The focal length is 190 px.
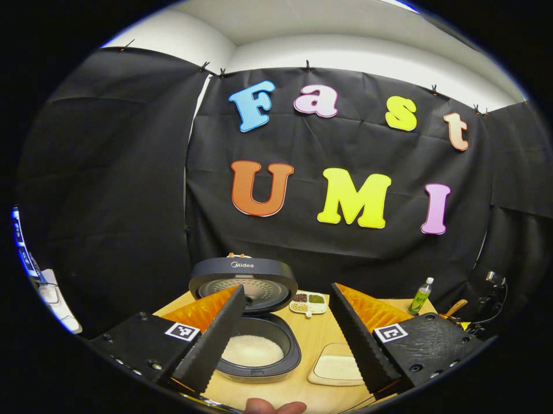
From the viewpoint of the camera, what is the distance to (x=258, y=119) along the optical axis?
0.805 m

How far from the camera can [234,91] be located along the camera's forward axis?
0.807m

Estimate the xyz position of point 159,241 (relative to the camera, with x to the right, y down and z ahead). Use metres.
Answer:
(-0.593, 0.193, 0.774)

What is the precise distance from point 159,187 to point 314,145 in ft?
2.490

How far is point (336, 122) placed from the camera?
0.715 metres

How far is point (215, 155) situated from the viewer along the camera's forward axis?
867 millimetres

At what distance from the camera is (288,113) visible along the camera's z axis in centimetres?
77.0

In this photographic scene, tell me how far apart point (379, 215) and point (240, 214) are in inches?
25.72

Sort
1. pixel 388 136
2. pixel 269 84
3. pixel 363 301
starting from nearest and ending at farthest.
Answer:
pixel 363 301 → pixel 388 136 → pixel 269 84

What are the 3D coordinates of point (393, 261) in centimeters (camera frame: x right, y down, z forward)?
(55.3, 29.7, 71.2)

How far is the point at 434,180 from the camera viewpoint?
24.27 inches

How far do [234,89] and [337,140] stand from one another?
654 mm

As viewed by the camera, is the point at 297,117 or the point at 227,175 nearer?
the point at 297,117

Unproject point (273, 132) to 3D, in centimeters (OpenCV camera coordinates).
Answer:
(-2.2, -39.9, 80.4)

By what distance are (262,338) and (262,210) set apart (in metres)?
0.615

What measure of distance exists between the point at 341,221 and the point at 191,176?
0.798 m

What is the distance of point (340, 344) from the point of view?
378mm

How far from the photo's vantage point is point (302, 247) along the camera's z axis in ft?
2.733

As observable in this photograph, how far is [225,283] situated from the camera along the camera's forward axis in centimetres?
30.8

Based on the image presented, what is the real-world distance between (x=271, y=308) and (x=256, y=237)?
517mm

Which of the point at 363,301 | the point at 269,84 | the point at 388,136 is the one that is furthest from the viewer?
the point at 269,84

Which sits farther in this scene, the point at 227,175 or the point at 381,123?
the point at 227,175

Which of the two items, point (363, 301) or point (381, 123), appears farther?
point (381, 123)
